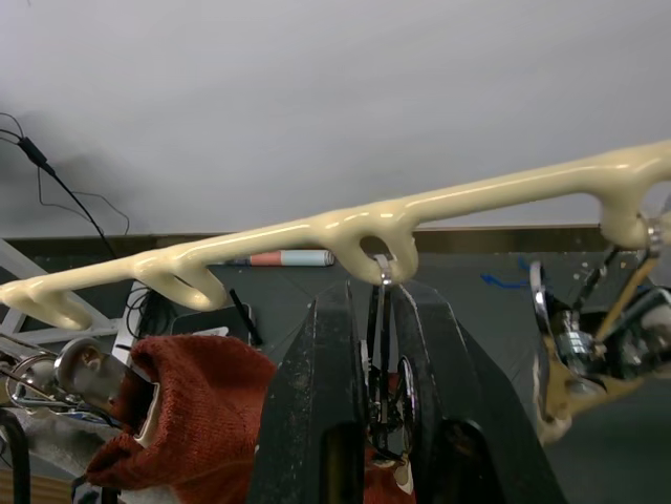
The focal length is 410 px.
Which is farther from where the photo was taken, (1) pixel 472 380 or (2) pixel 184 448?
(2) pixel 184 448

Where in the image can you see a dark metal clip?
(385, 387)

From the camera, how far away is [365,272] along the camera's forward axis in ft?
0.33

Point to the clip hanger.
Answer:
(315, 232)

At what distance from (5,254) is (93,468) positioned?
37.05 inches

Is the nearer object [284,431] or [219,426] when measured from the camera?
[284,431]

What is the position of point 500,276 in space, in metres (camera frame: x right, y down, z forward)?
(0.389, 0.060, 0.964)

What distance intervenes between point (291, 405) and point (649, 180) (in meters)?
0.08

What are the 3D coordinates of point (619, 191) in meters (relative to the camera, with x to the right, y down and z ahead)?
(0.059, -0.013, 0.085)

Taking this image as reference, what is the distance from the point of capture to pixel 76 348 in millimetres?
107

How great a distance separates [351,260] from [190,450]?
0.220 ft

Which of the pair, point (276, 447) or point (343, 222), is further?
point (343, 222)

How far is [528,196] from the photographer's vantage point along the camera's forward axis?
91mm

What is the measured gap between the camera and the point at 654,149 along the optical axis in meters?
0.09

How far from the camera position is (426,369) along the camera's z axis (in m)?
0.07

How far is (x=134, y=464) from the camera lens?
104 millimetres

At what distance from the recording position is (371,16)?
2.198 ft

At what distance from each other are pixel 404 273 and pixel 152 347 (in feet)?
0.24

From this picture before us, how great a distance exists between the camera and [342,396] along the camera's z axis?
2.47 inches
